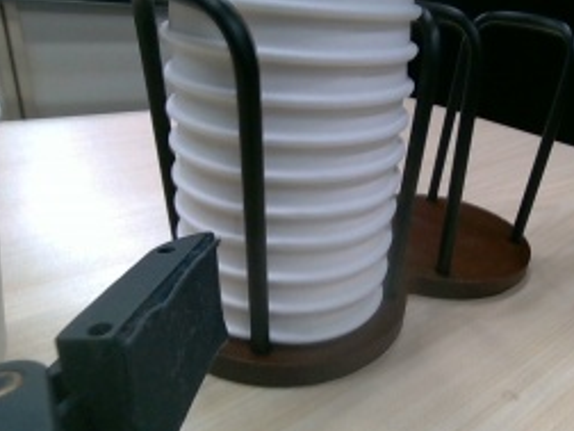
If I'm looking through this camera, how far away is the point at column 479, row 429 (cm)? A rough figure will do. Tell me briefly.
The z-distance from the camera to the point at column 479, row 429 is 16 cm.
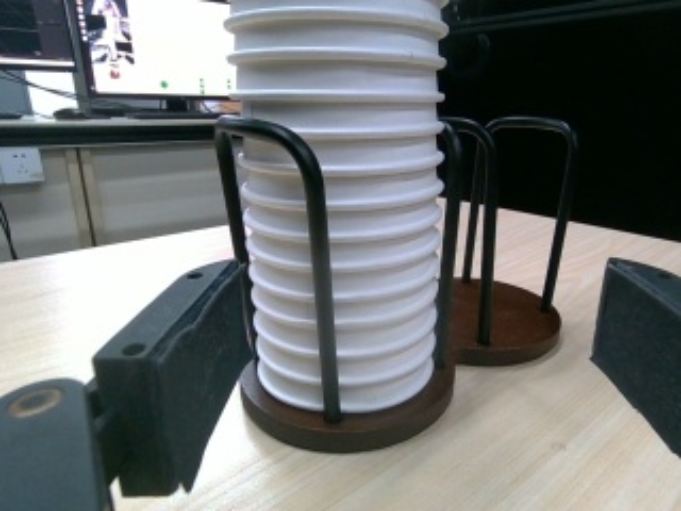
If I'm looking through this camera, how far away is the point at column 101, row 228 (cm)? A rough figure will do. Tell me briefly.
The z-distance from the camera to the point at column 101, row 228 is 145 cm.
